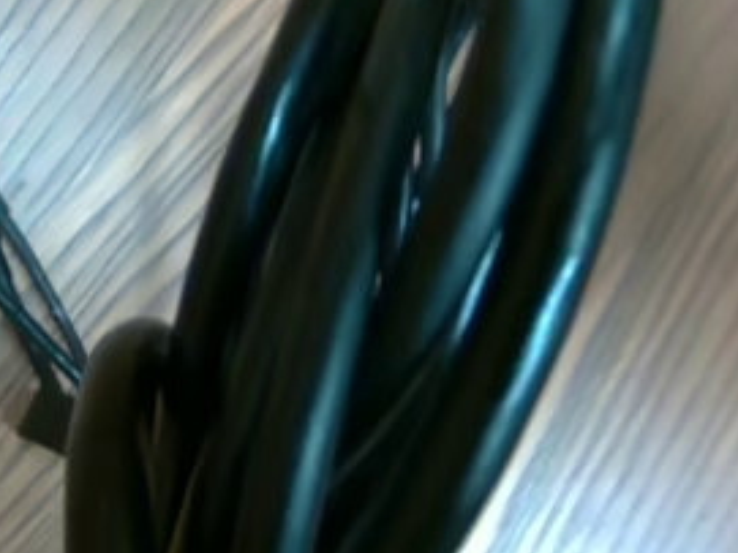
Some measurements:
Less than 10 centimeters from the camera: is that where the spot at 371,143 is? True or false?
true

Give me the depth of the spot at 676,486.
34.2 centimeters

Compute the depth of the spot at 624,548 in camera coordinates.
33.4 centimeters

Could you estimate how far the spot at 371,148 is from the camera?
6.1 centimeters

